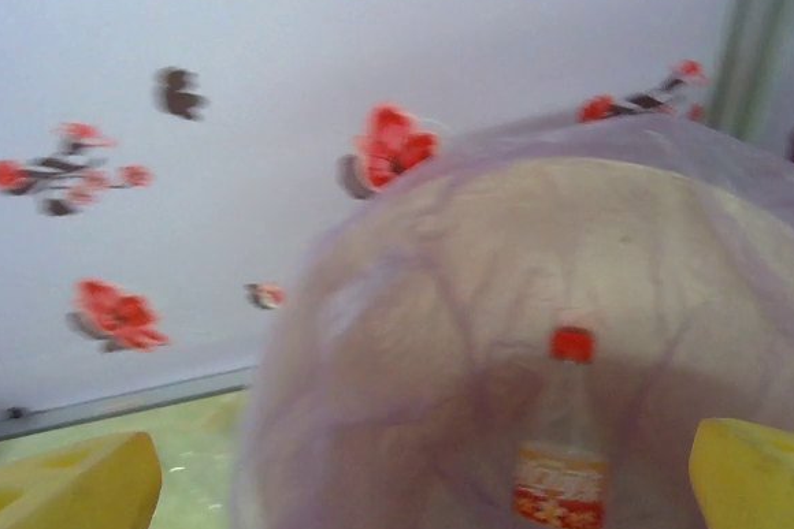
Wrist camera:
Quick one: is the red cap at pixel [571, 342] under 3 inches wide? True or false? true
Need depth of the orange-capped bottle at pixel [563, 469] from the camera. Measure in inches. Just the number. 13.9
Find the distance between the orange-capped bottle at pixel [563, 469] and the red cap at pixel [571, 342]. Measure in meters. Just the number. 0.087
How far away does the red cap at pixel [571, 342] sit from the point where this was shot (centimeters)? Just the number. 38.7
